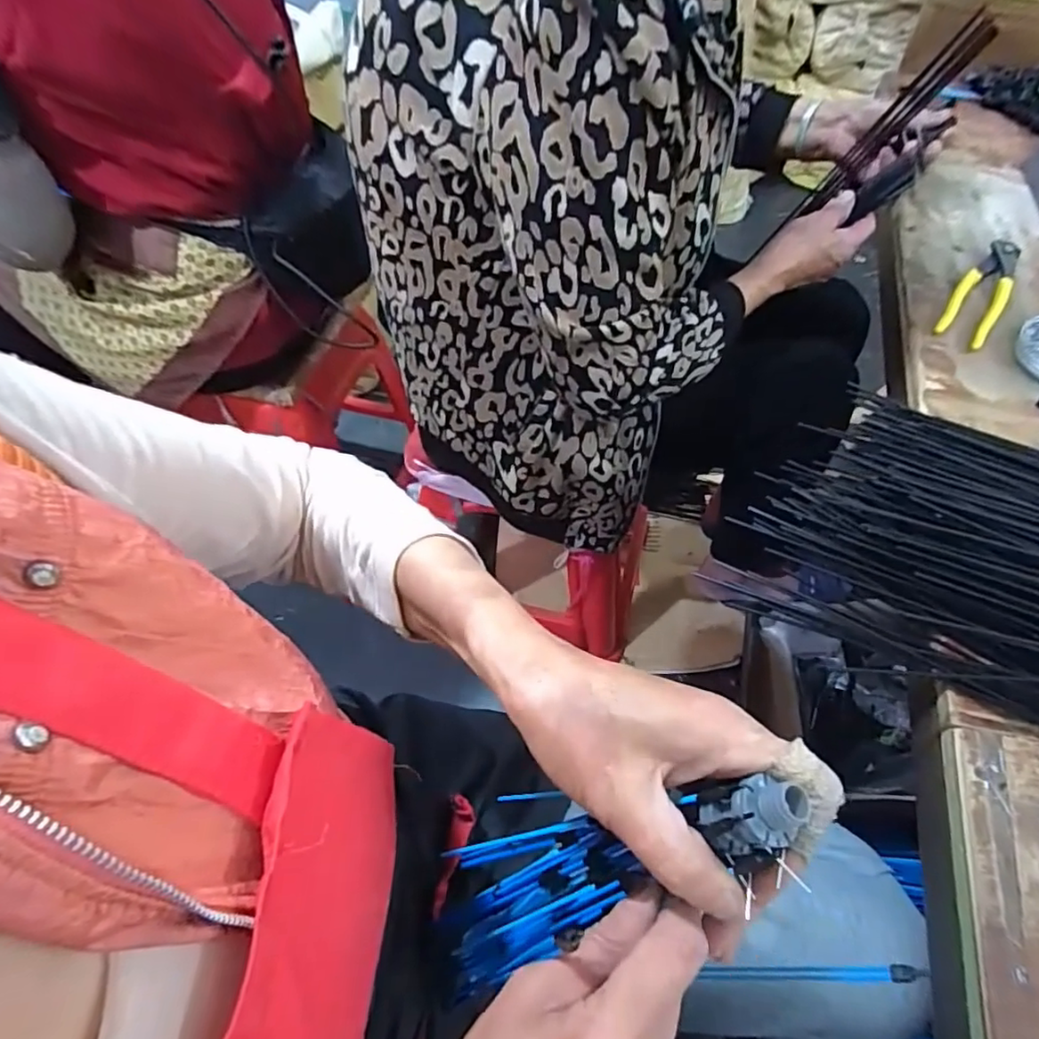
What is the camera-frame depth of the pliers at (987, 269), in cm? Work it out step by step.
Edges: (1018, 247), (968, 349)
Actual span across the view ≈ 11.0 cm
Apparent span = sqrt((1018 - 968)^2 + (349 - 247)^2) = 114 px
Focal length ≈ 600 px
Depth = focal length * actual span / apparent span = 600 * 11.0 / 114 = 57.9 cm
